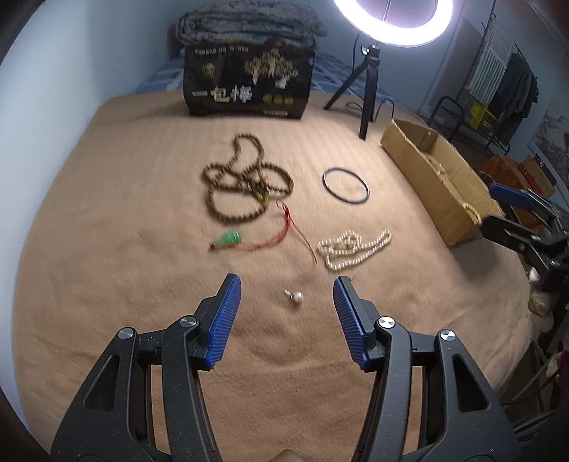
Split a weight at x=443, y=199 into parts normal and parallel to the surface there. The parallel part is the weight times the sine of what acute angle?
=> about 78°
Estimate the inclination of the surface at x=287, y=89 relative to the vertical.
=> about 17°
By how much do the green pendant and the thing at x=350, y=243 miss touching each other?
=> about 81 mm
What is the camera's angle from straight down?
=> about 35°
